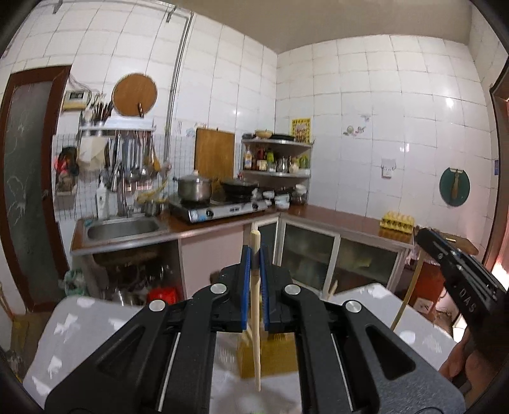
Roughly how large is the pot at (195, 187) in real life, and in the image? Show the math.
Real span ≈ 23.3 cm
Edges: (177, 186), (211, 186)
Span in pixels = 211 − 177 = 34 px
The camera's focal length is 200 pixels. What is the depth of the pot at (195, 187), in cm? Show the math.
Distance = focal length × real span ÷ span in pixels = 200 × 23.3 ÷ 34 = 137.1 cm
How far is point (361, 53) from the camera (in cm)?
139.7
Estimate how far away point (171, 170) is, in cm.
148.7
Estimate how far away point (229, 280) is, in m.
0.088
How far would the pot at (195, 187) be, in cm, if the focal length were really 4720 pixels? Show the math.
Distance = focal length × real span ÷ span in pixels = 4720 × 23.3 ÷ 34 = 3234.6 cm
